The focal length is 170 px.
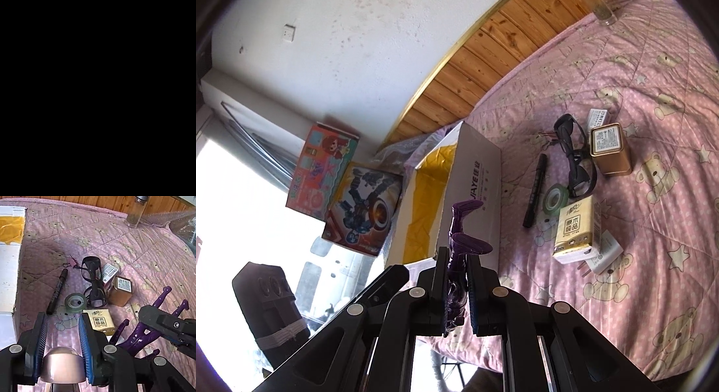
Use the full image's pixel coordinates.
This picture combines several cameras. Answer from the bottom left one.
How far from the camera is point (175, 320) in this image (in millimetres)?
136

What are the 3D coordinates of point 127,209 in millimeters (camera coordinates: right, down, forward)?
(175, -432, 788)

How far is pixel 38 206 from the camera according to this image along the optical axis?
0.610 metres

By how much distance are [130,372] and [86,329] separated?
0.042 meters

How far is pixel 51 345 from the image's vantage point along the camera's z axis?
28.0cm

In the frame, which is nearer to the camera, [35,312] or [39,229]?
[35,312]

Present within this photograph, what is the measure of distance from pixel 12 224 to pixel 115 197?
0.559 metres

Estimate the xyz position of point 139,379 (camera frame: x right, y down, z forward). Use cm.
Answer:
(2.3, 4.4, 7.5)

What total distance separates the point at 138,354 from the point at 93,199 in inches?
27.34

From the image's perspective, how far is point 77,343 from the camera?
0.987 feet

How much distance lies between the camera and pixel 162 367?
7.3cm

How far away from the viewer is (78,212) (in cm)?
67.3

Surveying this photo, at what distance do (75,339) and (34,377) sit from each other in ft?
0.791

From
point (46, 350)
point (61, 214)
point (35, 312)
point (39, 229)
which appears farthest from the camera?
point (61, 214)

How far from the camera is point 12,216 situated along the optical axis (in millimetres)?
343

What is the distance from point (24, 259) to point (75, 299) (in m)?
0.176

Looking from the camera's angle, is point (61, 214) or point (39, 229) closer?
point (39, 229)

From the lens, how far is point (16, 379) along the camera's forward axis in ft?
0.206

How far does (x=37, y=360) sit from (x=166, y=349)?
35.9 centimetres

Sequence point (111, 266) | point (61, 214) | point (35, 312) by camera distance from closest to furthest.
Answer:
point (35, 312) < point (111, 266) < point (61, 214)

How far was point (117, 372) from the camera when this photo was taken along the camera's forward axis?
0.070 m

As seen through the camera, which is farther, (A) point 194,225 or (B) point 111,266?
(A) point 194,225

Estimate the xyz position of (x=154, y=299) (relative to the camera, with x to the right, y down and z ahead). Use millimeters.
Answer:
(162, 20, 455)
